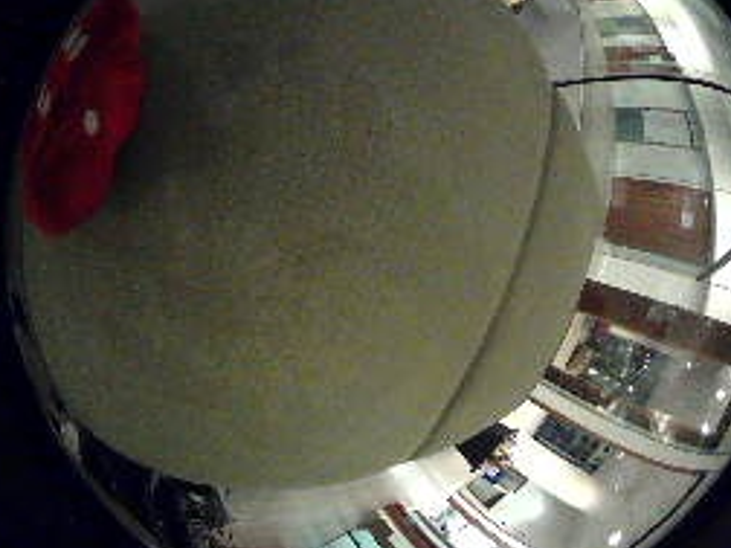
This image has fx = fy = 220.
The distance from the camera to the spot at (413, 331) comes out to 196 mm.
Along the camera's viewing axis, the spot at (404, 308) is 183 mm out.
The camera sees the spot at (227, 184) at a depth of 104 mm.
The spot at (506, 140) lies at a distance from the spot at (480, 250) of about 127 mm.
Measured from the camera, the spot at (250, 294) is 130 mm away.
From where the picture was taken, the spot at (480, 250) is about 202 mm away.
